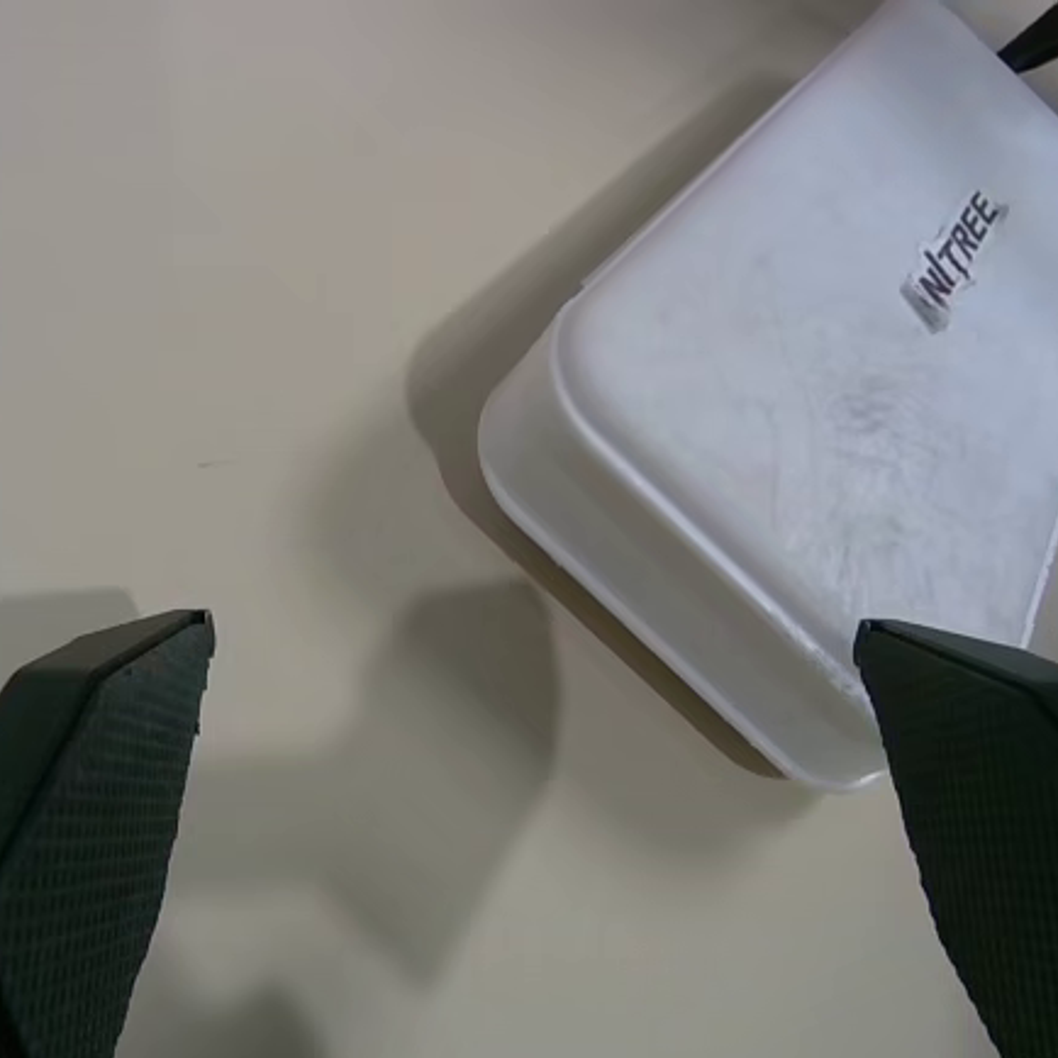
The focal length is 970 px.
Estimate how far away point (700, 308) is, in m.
0.13
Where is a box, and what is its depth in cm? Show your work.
Pixel: (839, 405)
Edges: (668, 205), (1044, 581)
Span in pixels = sqrt((1044 - 668)**2 + (581 - 205)**2) = 532 px
Real span ~ 8.0 cm
Distance = focal length * real span / span in pixels = 970 * 8.0 / 532 = 14.6 cm
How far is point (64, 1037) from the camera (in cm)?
6.6
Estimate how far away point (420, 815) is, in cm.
12.3
